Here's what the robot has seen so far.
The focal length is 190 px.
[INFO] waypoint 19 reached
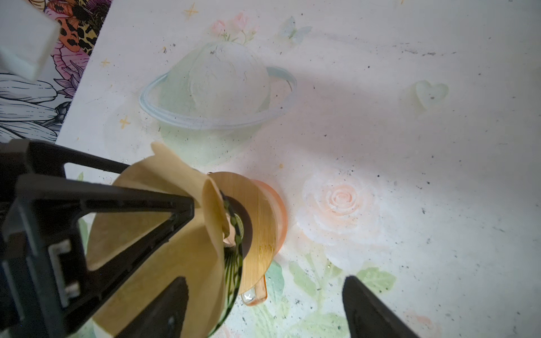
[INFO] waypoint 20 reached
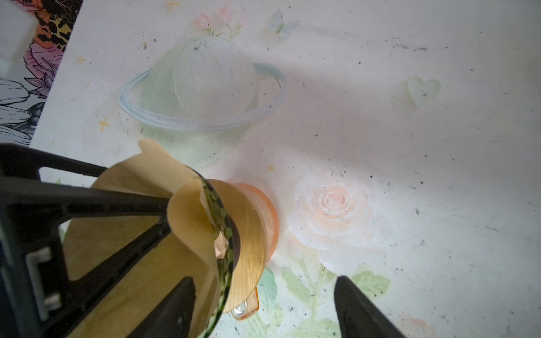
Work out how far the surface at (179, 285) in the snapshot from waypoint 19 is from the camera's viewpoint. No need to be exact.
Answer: 3 in
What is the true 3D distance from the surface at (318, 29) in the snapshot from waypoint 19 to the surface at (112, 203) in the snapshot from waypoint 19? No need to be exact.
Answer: 13 in
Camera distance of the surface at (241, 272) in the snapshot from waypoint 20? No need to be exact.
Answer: 6 in
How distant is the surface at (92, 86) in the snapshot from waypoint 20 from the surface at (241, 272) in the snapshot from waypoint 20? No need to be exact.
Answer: 16 in
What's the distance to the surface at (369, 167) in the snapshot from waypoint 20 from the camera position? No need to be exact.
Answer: 9 in
